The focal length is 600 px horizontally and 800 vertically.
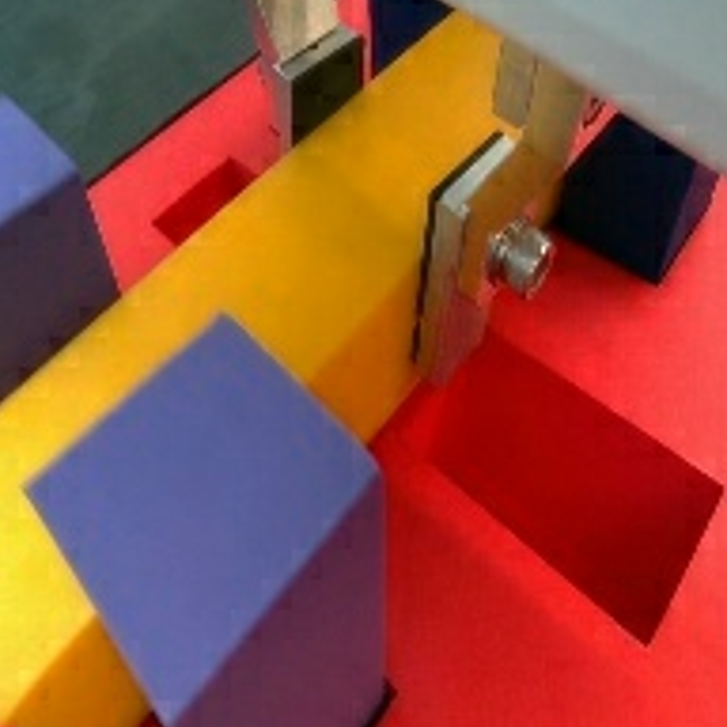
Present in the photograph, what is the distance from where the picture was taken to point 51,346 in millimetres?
112

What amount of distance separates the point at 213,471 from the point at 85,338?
0.05 metres

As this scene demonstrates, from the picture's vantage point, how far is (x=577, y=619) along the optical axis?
112mm

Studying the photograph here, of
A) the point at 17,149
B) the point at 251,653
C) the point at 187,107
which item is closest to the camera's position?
the point at 251,653

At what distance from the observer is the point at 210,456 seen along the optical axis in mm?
70

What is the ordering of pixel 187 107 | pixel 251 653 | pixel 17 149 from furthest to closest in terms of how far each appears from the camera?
pixel 187 107
pixel 17 149
pixel 251 653

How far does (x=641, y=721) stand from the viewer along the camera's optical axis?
10.1 centimetres

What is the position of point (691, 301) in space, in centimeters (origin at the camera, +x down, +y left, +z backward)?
(-1.2, -8.1, -15.0)

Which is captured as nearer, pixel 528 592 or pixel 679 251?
pixel 528 592

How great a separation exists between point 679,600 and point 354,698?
65mm

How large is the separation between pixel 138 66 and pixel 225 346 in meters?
0.28

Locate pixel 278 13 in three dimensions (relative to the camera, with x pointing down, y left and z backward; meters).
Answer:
(-0.055, 0.018, -0.125)

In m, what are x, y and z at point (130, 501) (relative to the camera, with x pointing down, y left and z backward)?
(0.012, 0.027, -0.066)

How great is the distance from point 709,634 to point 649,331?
0.191ft

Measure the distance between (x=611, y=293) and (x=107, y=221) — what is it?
0.508 feet

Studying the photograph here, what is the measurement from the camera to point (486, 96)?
0.14m

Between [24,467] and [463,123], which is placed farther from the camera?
[463,123]

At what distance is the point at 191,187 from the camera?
7.85 inches

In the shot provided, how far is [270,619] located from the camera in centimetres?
6.1

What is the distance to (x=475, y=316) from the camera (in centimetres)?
12.7

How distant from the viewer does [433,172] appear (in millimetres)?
129

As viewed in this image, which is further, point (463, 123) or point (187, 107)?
point (187, 107)

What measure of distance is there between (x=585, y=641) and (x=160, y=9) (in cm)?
31.9
